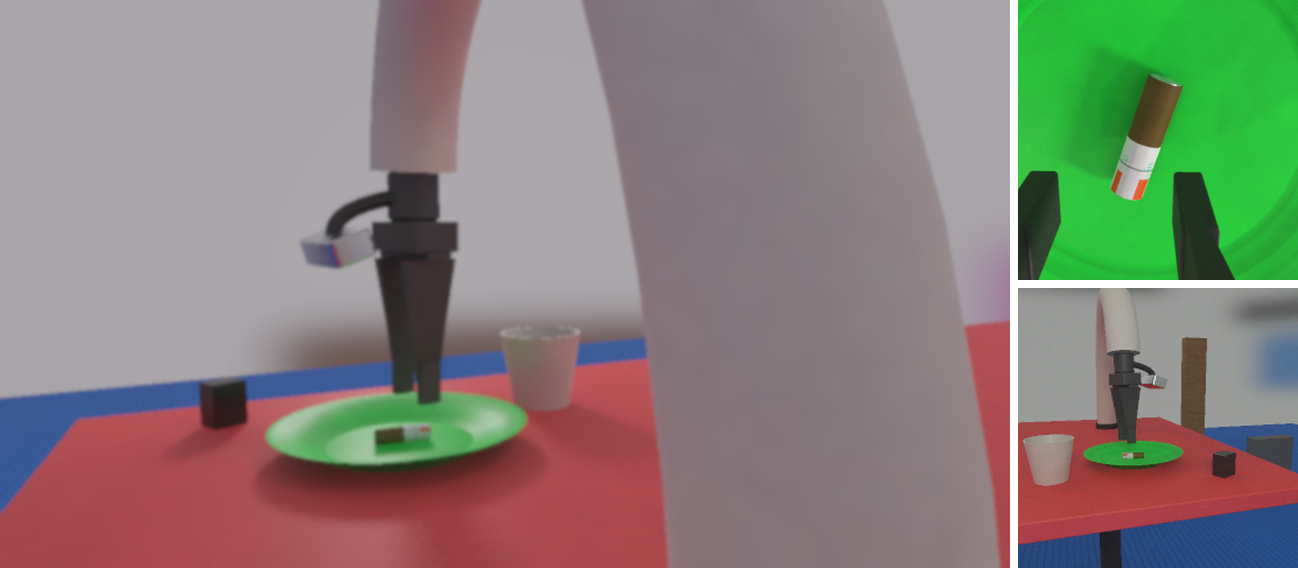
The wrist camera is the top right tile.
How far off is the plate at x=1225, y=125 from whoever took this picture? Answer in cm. 17.2 centimeters
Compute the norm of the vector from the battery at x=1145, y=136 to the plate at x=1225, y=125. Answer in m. 0.037 meters
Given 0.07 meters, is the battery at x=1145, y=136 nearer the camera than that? no
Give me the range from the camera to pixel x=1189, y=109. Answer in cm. 16.9 centimeters
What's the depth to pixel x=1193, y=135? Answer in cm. 17.3 centimeters
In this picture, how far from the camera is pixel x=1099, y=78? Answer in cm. 16.4 centimeters
